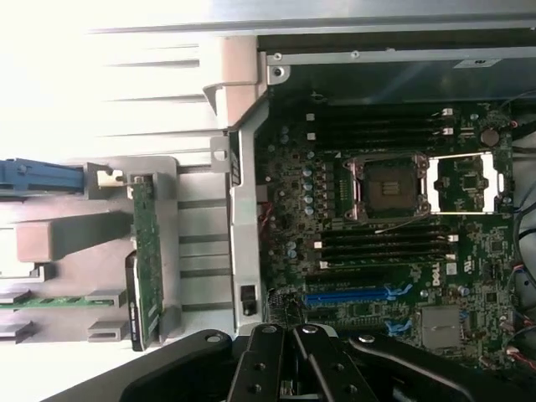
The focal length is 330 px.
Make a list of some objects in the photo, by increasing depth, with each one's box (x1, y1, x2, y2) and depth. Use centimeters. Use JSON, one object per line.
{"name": "blue plastic part", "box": [0, 158, 85, 196], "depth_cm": 23.9}
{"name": "blue plastic part", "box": [384, 319, 412, 337], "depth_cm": 35.5}
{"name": "blue plastic part", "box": [304, 284, 412, 305], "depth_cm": 35.8}
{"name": "green computer motherboard", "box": [255, 103, 513, 368], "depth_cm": 36.2}

